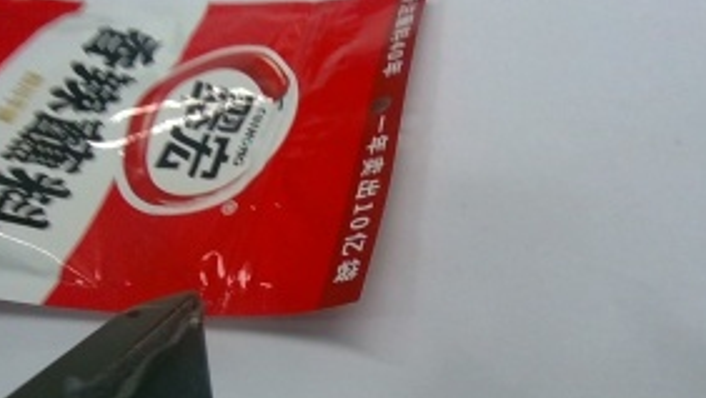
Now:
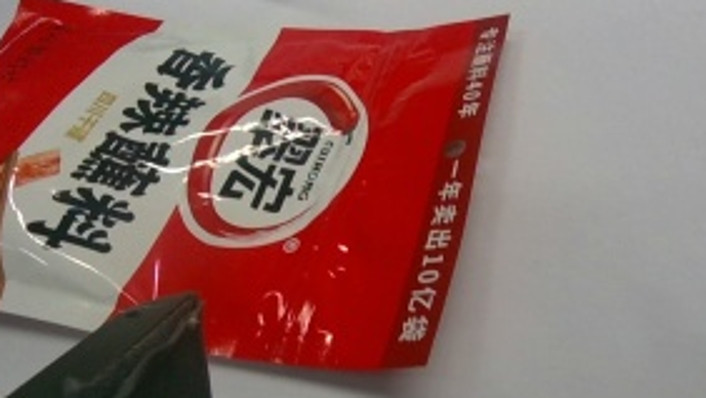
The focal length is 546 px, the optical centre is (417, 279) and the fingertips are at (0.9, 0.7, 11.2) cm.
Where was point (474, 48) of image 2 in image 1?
[396, 11]
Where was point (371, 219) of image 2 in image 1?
[304, 176]
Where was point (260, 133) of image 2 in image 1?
[193, 105]
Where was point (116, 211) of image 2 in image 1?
[51, 188]
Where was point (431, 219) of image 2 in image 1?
[361, 171]
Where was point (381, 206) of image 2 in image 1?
[313, 164]
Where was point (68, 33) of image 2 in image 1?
out of view
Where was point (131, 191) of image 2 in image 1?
[65, 168]
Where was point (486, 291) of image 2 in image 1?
[416, 234]
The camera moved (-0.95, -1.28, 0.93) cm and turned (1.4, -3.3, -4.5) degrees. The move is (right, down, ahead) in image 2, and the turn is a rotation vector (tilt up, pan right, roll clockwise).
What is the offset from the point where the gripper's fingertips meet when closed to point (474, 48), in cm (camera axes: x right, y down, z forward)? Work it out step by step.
Match in image 1: (396, 11)
Lens distortion: small
Corrected for the turn = (396, 11) rotated by (-1.4, 3.3, 4.5) degrees = (448, 28)
Disparity in x = 448 - 474 = -26 px
Pixels from centre = 448 - 417 = 31 px
Depth = (focal length × move right - pixels from centre × move ahead) / disparity = (546 × (-0.95) - 31 × 0.93) / (-26) = (-518.7 - 28.83) / (-26) = -547.53 / (-26) = 21.1 cm
Right of the camera = (x - centre x) × depth / focal length = (474 - 417) × 21.1 / 546 = 2.2 cm
Down from the camera = (y - centre y) × depth / focal length = (48 - 279) × 21.1 / 546 = -8.9 cm
Offset = (right, down, depth) - fingertips = (2.2, -8.9, 21.1) - (0.9, 0.7, 11.2) = (1.3, -9.6, 9.9) cm
Between the fingers? no
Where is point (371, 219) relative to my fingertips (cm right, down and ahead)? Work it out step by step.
Match in image 1: (304, 176)
Lens distortion: small
Corrected for the turn = (304, 176) rotated by (-1.4, 3.3, 4.5) degrees = (345, 183)
Disparity in y = 183 - 219 = -36 px
Pixels from centre = 183 - 279 = -96 px
Depth = (focal length × move down - pixels from centre × move ahead) / disparity = (546 × (-1.28) - (-96) × 0.93) / (-36) = (-698.88 - (-89.28)) / (-36) = -609.6 / (-36) = 16.9 cm
Right of the camera = (x - centre x) × depth / focal length = (371 - 417) × 16.9 / 546 = -1.4 cm
Down from the camera = (y - centre y) × depth / focal length = (219 - 279) × 16.9 / 546 = -1.9 cm
Offset = (right, down, depth) - fingertips = (-1.4, -1.9, 16.9) - (0.9, 0.7, 11.2) = (-2.3, -2.6, 5.7) cm
Between the fingers? no
